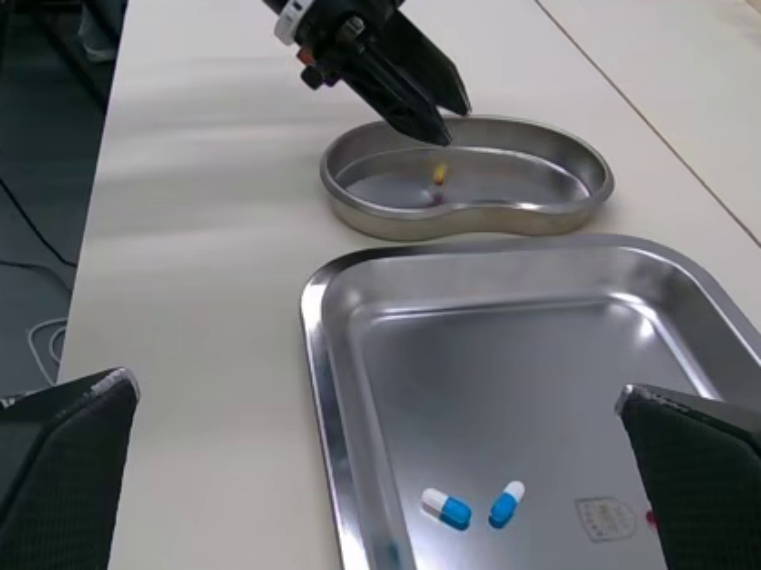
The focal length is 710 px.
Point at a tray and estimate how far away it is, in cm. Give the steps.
Pixel: (522, 178)
Endpoints: (324, 183), (611, 172)
Size in pixels = sqrt((611 - 324)**2 + (183 - 172)**2) = 287 px
Actual size ~ 17.2 cm
Distance from the camera = focal length * actual size / size in pixels = 710 * 17.2 / 287 = 42.6 cm
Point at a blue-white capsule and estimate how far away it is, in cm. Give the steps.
Pixel: (442, 505)
Endpoints: (423, 497), (469, 520)
Size in pixels = sqrt((469 - 423)**2 + (520 - 497)**2) = 51 px
Actual size ~ 2.0 cm
Distance from the camera = focal length * actual size / size in pixels = 710 * 2.0 / 51 = 27.8 cm
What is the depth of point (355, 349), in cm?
33.7
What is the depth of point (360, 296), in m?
0.35
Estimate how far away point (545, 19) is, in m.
0.64
